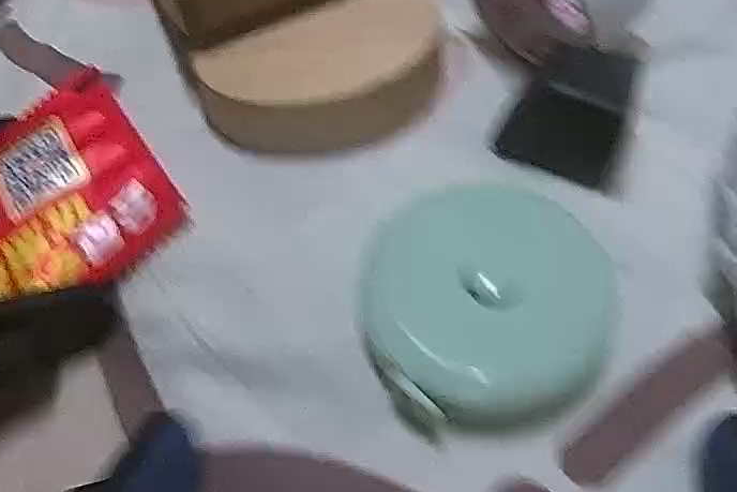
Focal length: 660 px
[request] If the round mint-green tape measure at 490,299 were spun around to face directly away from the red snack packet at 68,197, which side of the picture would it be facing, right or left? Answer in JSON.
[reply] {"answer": "right"}
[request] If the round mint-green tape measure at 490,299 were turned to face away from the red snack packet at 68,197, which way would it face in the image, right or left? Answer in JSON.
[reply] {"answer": "right"}
